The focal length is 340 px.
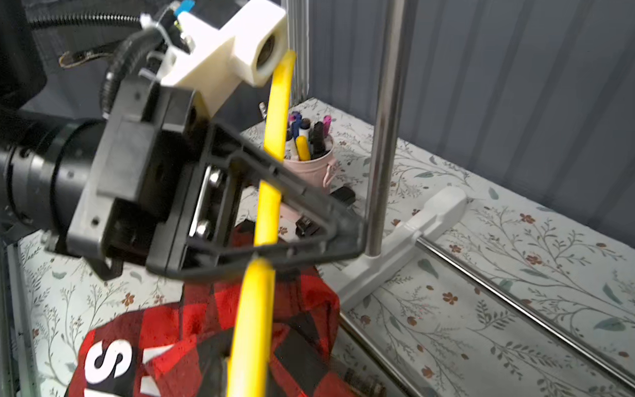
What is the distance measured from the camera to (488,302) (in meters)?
0.468

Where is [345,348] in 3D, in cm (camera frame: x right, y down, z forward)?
(2.7, 16.1, 41.1)

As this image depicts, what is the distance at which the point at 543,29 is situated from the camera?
496 mm

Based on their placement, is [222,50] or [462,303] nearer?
[222,50]

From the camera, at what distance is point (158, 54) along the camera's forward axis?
15.4 cm

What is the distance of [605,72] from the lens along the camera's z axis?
1.568ft

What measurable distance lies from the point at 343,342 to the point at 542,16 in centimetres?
45.3

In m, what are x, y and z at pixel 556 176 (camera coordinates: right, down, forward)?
(0.329, -0.032, 0.568)

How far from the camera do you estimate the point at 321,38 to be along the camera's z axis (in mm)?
770

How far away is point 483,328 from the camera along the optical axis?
0.443m

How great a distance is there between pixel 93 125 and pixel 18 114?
3.1cm

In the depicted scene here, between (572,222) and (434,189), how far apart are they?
175mm

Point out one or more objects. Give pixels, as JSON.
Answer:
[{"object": "yellow hanger", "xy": [267, 216]}]

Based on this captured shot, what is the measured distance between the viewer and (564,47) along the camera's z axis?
19.33 inches

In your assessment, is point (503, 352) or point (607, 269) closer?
point (503, 352)

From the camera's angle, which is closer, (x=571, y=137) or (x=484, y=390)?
(x=484, y=390)

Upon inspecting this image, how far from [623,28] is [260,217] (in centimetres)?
50.4

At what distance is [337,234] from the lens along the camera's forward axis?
0.141 metres
